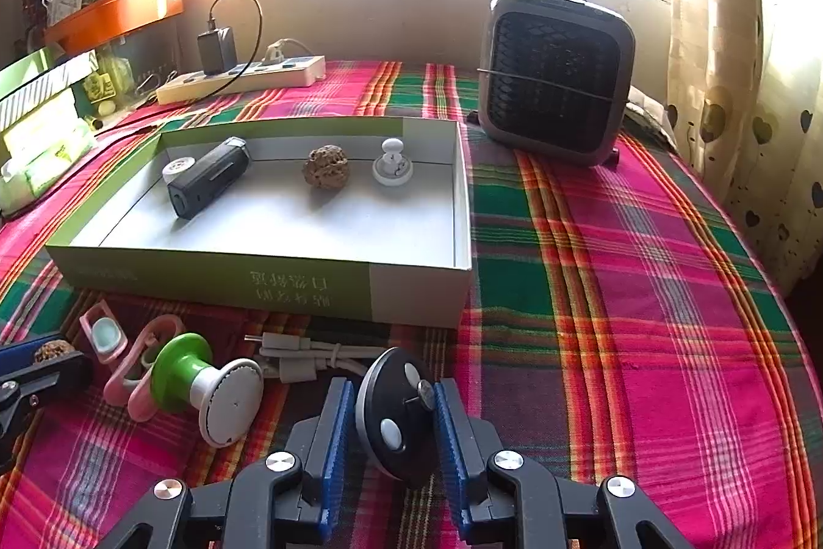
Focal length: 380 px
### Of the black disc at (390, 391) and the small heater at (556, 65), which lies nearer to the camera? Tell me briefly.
It looks like the black disc is nearer.

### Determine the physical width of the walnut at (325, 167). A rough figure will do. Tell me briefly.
I'd say 3 centimeters.

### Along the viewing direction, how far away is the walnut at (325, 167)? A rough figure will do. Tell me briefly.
Estimated at 21 centimeters.

